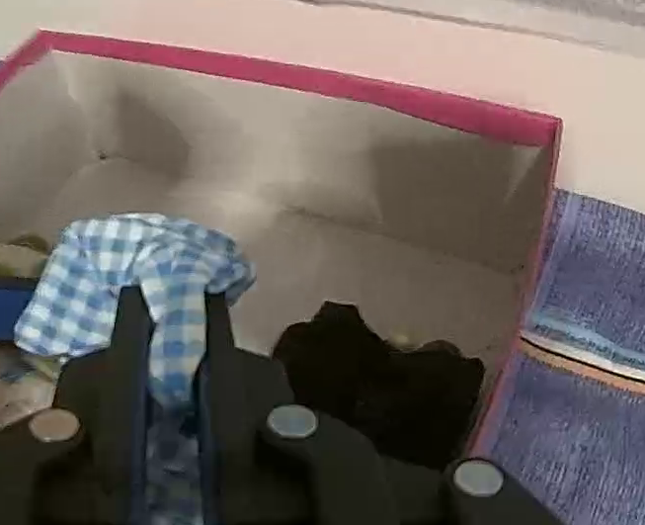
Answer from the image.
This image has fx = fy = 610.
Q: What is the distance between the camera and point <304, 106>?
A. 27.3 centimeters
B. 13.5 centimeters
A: A
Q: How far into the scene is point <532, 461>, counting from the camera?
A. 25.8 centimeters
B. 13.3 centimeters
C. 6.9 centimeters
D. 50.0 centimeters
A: A
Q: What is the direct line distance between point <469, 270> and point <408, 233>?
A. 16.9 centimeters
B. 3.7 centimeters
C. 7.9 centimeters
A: B
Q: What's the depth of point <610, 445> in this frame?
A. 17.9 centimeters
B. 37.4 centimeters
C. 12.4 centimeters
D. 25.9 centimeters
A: D
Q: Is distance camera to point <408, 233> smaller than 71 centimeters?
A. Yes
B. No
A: A
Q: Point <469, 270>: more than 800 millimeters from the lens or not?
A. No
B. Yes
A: A
